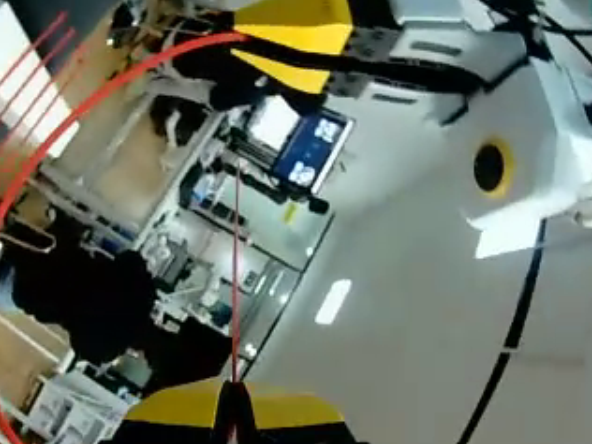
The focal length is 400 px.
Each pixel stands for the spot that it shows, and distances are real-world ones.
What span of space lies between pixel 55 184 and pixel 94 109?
526 millimetres

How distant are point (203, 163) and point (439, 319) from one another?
1.908m

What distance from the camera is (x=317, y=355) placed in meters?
4.403

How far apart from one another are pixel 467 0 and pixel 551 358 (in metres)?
2.071

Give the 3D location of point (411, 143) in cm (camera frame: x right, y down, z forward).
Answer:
(119.2, -78.6, 387.1)

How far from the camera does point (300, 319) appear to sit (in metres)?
5.978

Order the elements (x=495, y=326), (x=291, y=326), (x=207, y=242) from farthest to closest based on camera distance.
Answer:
(x=291, y=326), (x=207, y=242), (x=495, y=326)

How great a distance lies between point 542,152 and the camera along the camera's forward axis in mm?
142

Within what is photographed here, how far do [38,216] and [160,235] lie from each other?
92.2 cm

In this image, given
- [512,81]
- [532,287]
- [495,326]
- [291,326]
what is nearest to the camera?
[512,81]

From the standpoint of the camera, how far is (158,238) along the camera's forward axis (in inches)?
77.24

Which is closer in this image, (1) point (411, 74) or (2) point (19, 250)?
(1) point (411, 74)

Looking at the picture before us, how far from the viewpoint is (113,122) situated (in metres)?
2.463

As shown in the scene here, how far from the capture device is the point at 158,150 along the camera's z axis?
12.630 ft

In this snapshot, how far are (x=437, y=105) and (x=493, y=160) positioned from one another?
0.050 m

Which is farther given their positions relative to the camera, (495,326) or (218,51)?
(495,326)

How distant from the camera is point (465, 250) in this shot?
279.9cm

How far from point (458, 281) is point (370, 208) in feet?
10.577

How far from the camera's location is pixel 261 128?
265.1 centimetres

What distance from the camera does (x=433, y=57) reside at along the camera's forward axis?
16.1 centimetres

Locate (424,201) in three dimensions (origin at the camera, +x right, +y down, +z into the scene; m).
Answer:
(1.391, -0.212, 4.109)

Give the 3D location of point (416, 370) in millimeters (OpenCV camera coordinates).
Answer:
(858, 1008, 2508)
